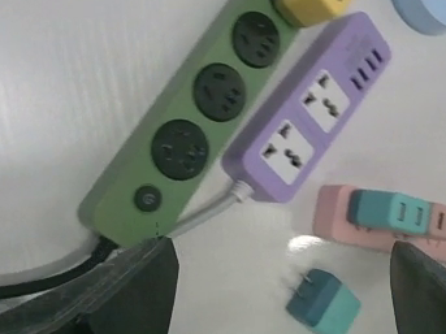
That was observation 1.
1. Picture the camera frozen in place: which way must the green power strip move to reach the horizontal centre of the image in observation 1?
right
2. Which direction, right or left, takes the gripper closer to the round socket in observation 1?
left
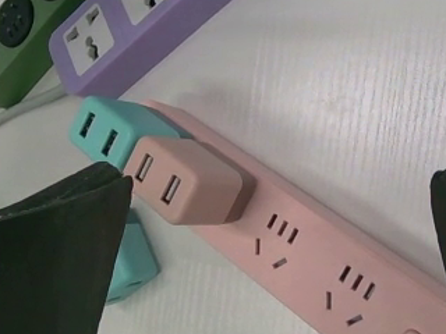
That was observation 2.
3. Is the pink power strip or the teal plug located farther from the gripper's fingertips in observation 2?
teal plug
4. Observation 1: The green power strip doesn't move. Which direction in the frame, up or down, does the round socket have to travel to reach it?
down
